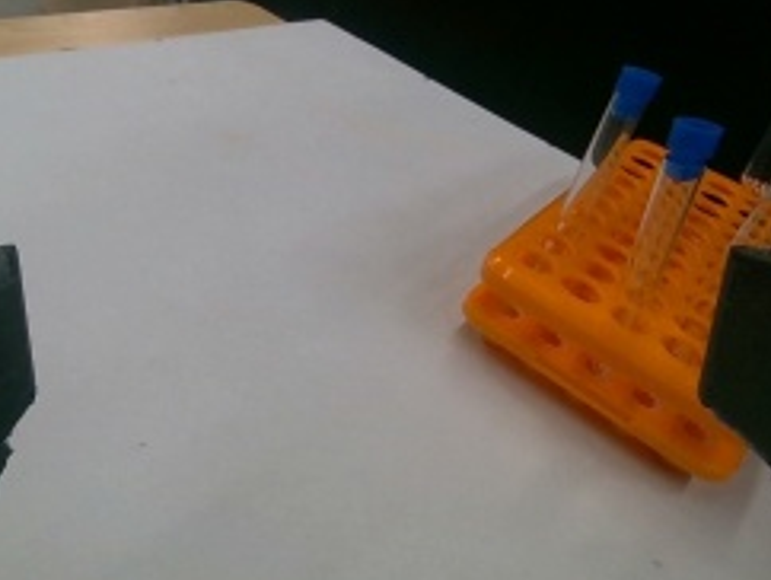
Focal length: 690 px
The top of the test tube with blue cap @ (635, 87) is 12.5 cm above the table.
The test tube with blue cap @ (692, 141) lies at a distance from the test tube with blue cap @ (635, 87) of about 6.0 cm.
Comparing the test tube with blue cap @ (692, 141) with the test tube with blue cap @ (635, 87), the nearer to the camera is the test tube with blue cap @ (692, 141).
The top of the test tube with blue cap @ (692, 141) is 12.8 cm above the table.
